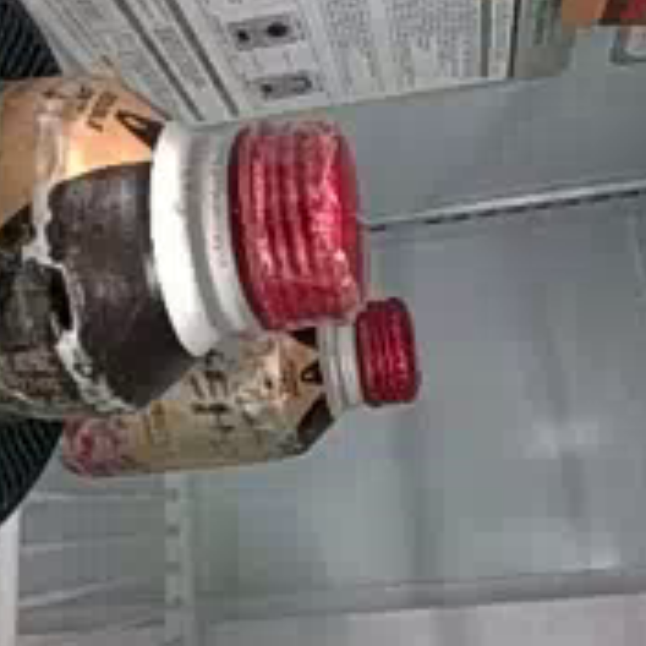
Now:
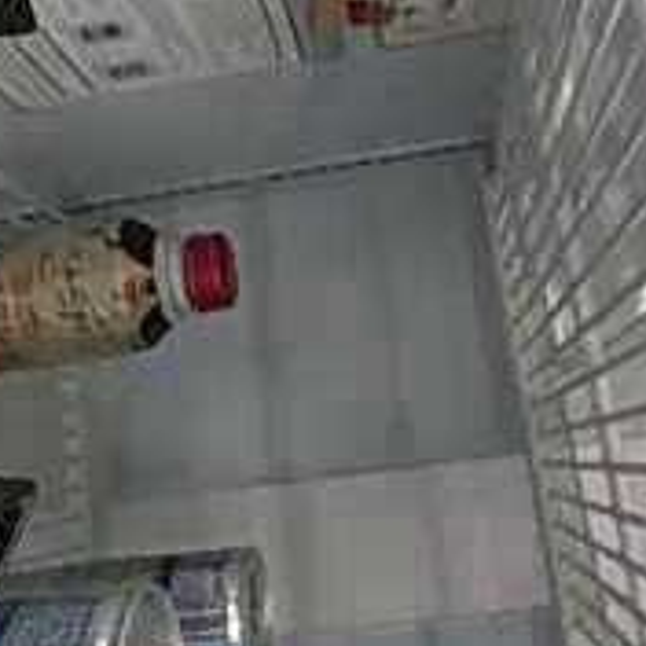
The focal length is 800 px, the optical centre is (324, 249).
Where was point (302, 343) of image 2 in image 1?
[457, 427]
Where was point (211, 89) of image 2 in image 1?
[382, 112]
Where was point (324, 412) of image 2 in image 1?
[486, 516]
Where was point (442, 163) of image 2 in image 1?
[641, 206]
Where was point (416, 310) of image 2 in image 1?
[601, 390]
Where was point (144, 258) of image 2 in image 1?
[307, 337]
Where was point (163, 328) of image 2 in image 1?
[324, 425]
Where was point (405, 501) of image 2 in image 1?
[599, 641]
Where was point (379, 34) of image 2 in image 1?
[623, 40]
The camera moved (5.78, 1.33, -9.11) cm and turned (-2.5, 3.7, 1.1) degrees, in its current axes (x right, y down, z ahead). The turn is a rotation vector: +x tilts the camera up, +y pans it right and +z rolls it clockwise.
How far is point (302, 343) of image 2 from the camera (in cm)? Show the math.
In image 1: (457, 427)
Lens distortion: small
Without the rotation = (457, 427) rotated by (2.5, -3.7, -1.1) degrees = (406, 387)
Disparity in x = 406 − 302 = 104 px
Pixels from centre = 406 − 324 = 82 px
Depth = (focal length × move right − pixels from centre × move ahead) ÷ disparity = (800 × 5.78 − 82 × (-9.11)) ÷ 104 = (4624 − (-747.02)) ÷ 104 = 5371.02 ÷ 104 = 51.6 cm
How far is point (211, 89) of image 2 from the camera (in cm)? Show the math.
In image 1: (382, 112)
Lens distortion: small
Without the rotation = (382, 112) rotated by (2.5, -3.7, -1.1) degrees = (328, 76)
Disparity in x = 328 − 211 = 117 px
Pixels from centre = 328 − 324 = 4 px
Depth = (focal length × move right − pixels from centre × move ahead) ÷ disparity = (800 × 5.78 − 4 × (-9.11)) ÷ 117 = (4624 − (-36.44)) ÷ 117 = 4660.44 ÷ 117 = 39.8 cm
